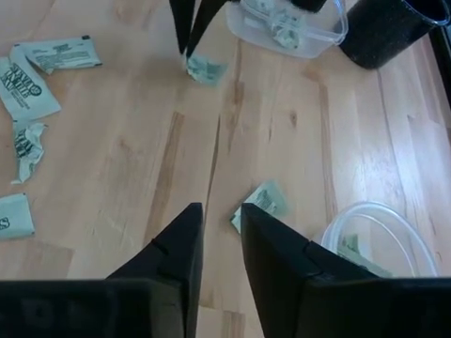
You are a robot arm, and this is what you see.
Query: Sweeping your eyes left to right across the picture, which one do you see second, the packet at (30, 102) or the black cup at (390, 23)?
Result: The black cup
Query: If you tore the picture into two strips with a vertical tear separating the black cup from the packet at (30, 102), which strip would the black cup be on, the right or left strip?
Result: Right
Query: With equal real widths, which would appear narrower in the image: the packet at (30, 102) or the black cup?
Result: The black cup
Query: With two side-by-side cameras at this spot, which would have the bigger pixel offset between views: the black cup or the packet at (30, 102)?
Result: The packet
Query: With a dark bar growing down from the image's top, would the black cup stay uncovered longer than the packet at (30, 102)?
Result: No
